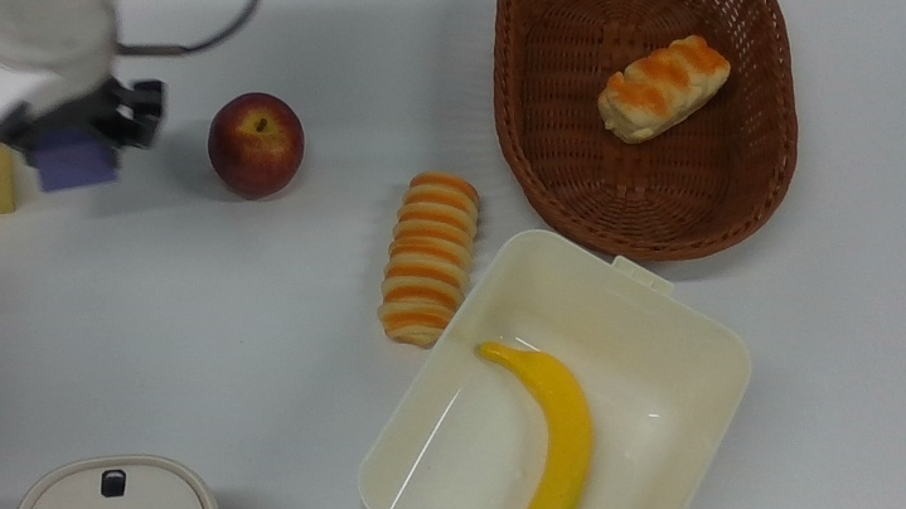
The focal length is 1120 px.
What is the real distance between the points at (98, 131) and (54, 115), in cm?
7.1
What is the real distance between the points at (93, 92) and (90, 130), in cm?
7.4
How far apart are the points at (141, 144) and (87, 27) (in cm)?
19.4
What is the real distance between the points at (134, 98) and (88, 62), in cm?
11.5
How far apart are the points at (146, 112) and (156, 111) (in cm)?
0.7
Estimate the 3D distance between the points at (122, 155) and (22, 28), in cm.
25.4
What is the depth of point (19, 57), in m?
0.623
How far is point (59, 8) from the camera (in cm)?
58.0
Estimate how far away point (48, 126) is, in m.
0.723
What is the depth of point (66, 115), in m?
0.711
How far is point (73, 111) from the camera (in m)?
0.710
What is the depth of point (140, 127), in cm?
78.6
